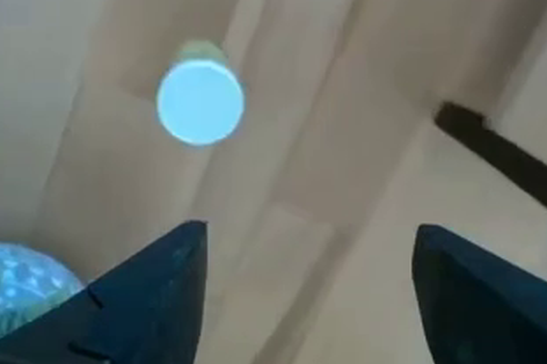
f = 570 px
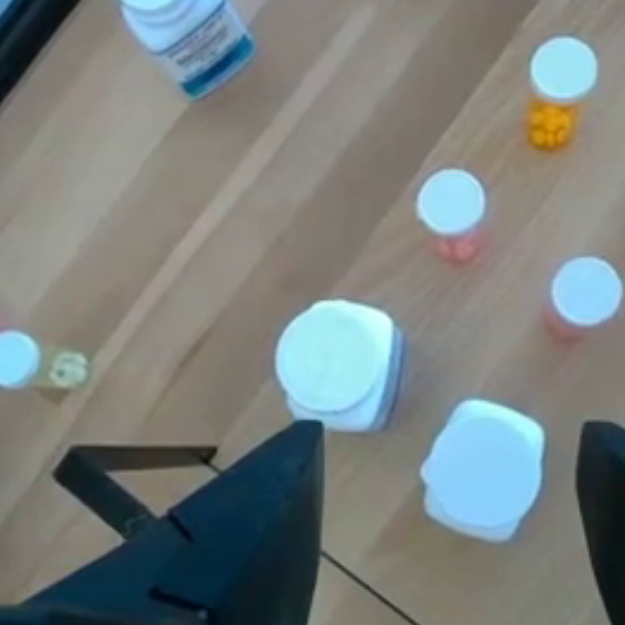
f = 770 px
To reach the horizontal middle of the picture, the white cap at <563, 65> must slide left.
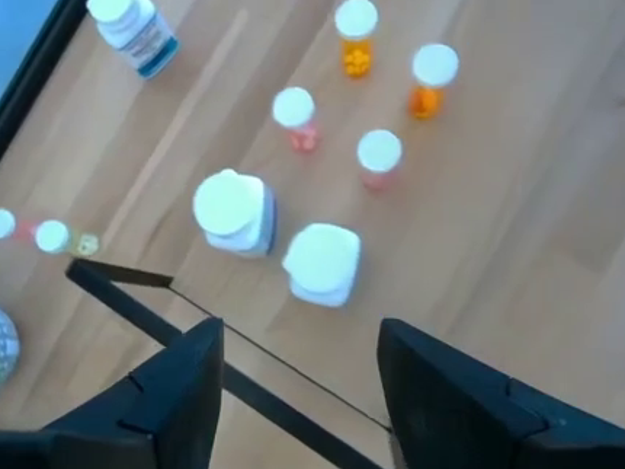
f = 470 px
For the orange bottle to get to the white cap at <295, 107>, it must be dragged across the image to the left.
